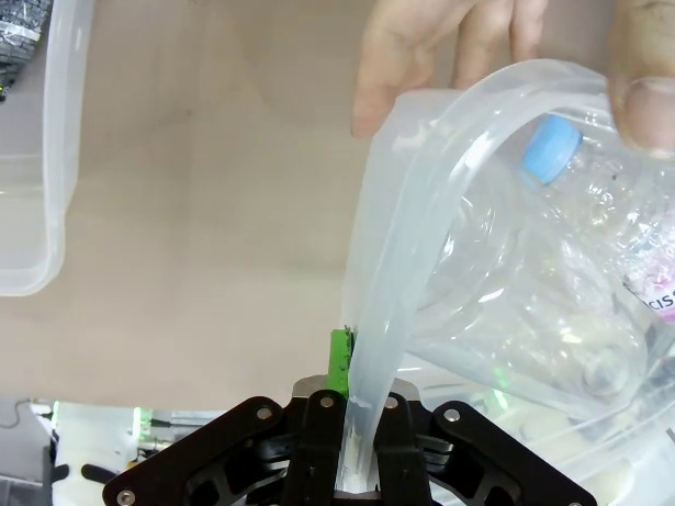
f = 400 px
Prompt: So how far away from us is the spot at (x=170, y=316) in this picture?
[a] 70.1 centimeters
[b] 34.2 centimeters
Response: b

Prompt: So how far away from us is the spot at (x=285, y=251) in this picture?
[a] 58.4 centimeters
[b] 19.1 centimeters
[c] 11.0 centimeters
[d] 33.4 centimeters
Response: d

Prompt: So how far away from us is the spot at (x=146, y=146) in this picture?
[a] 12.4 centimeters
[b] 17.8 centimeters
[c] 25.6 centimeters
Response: c

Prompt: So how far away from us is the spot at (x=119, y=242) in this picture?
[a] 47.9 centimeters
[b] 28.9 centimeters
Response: b

